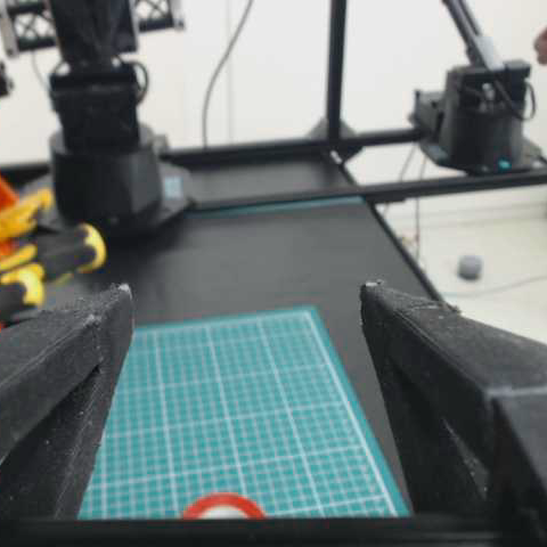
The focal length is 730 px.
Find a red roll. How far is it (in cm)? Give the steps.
Position in the image: (219, 504)
Opposite edges: (188, 505), (259, 505)
Size in pixels = 259 - 188 = 71 px
True size ≈ 4.7 cm
Depth = focal length × true size / size in pixels = 730 × 4.7 / 71 = 48.3 cm
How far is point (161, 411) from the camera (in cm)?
58.9
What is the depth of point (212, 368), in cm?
63.6
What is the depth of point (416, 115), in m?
1.023
